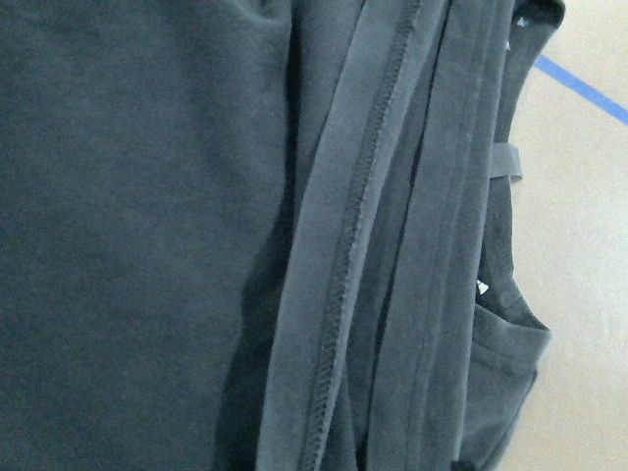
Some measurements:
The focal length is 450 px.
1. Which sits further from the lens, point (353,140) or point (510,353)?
point (510,353)
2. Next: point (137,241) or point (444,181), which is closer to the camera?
point (137,241)
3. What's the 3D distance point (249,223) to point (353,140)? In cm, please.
4.9 centimetres
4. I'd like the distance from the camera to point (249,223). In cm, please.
16.0 centimetres
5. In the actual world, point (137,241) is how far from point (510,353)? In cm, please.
15.9 centimetres
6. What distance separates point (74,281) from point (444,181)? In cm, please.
14.0 centimetres
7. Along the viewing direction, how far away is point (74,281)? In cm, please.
13.8 centimetres
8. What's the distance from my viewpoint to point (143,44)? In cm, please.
15.4 centimetres
